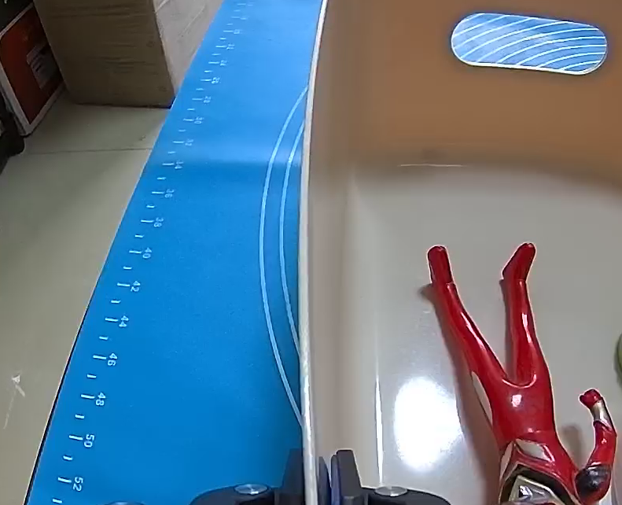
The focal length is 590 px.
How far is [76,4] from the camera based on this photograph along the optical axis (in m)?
0.889

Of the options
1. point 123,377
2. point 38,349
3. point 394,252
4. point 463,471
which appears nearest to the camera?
point 463,471

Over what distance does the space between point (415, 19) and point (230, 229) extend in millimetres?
136

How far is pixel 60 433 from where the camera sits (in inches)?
9.11

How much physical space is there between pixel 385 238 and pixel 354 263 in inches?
0.99

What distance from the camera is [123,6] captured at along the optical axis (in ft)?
2.910

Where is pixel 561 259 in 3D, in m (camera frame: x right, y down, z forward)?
(0.124, 0.001, 0.274)

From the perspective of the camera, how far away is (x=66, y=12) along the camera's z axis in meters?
0.906

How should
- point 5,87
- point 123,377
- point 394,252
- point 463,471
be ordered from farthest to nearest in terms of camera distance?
point 5,87 → point 394,252 → point 123,377 → point 463,471

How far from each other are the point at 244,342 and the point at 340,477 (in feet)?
0.485

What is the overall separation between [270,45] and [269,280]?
194mm

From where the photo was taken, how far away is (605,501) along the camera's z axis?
188 mm

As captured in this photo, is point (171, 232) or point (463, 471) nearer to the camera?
point (463, 471)

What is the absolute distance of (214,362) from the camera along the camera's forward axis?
0.250 m

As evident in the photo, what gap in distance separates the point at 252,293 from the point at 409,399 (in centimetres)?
8.7

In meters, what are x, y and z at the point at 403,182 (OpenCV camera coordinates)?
(0.048, -0.037, 0.302)

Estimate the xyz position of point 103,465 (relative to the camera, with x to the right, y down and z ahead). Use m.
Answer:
(-0.088, 0.087, 0.223)

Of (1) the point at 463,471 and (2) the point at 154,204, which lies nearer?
(1) the point at 463,471

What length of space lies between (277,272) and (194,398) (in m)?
0.072

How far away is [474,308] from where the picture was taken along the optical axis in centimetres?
25.9

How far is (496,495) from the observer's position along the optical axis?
8.10 inches

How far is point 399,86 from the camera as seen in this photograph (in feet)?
0.916
